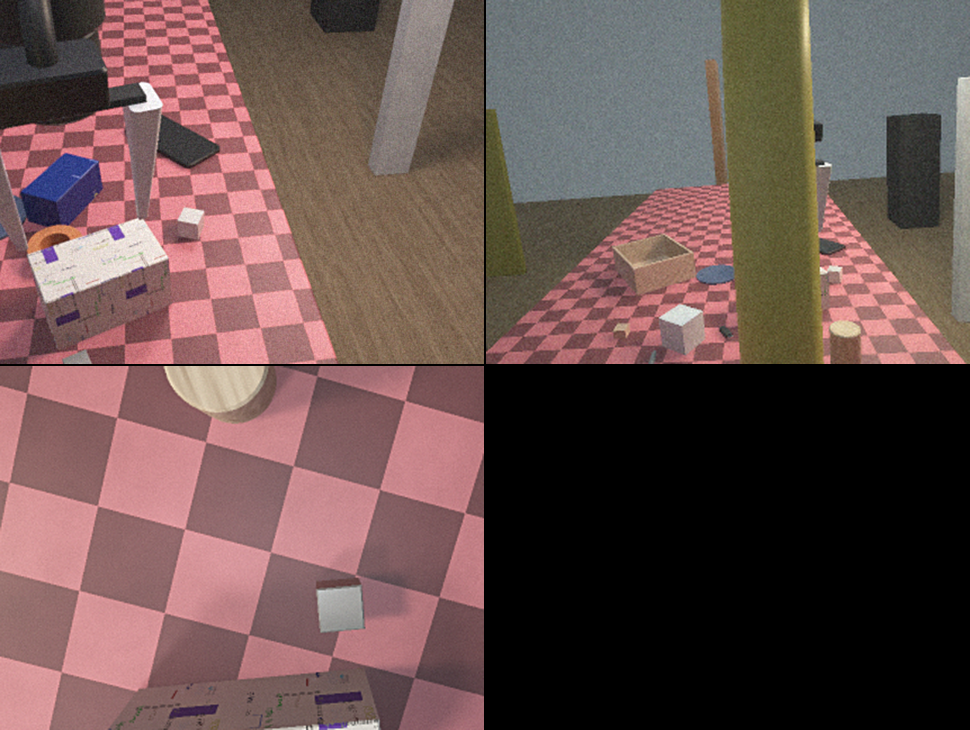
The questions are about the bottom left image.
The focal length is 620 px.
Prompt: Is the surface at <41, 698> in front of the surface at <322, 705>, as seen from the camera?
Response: nope

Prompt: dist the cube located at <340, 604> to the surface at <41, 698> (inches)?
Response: 6.3

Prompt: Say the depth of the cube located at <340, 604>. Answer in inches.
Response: 11.1

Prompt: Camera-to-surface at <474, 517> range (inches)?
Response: 11.5

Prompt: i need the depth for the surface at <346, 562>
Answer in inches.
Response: 11.8

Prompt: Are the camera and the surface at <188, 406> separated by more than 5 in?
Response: yep

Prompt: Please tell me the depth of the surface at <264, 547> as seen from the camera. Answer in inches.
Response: 12.0

